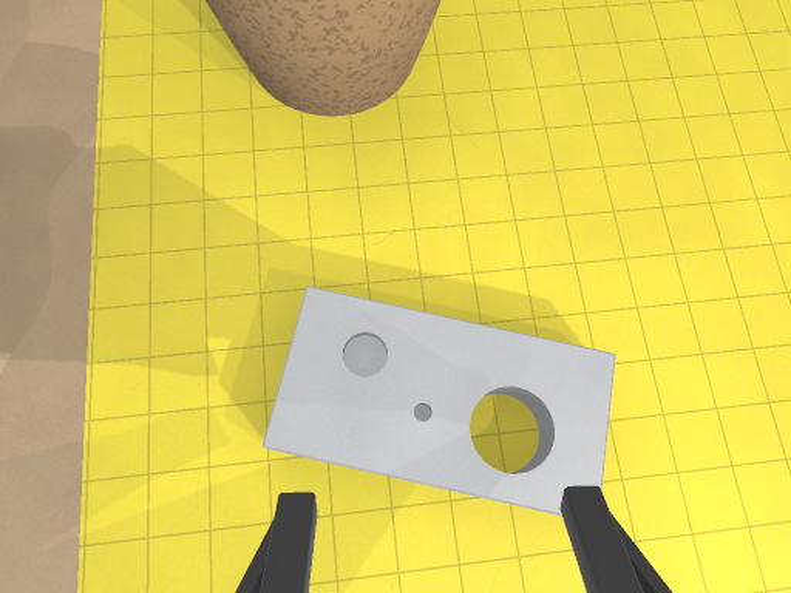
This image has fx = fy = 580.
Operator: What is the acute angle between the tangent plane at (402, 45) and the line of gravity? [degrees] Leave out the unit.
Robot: 11
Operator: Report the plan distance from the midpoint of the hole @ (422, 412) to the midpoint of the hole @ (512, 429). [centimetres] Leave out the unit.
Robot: 2.2
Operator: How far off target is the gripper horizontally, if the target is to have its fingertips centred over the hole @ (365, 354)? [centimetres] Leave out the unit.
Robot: 3.7
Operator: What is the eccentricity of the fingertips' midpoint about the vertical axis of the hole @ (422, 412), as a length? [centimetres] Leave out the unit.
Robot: 1.9
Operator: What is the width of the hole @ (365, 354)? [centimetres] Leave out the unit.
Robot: 1.1
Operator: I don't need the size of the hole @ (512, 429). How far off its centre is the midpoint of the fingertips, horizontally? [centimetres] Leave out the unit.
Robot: 2.5
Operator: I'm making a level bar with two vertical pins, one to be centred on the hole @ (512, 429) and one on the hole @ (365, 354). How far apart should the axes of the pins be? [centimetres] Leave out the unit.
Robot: 3.9
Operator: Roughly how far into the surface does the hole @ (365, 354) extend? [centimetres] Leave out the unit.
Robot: 0.3
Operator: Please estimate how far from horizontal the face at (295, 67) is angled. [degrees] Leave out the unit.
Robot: 79
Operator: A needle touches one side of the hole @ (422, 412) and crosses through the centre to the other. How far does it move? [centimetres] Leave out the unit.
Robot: 0.4
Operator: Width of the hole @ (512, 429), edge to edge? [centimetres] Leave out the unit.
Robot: 2.0
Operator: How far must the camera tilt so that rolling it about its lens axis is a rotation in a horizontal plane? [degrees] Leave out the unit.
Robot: 17
